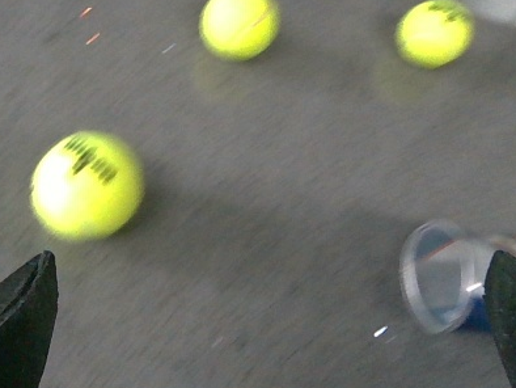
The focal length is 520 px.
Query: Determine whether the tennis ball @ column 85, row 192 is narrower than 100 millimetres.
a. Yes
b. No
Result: a.
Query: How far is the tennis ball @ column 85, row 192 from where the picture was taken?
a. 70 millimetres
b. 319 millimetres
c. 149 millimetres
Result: b.
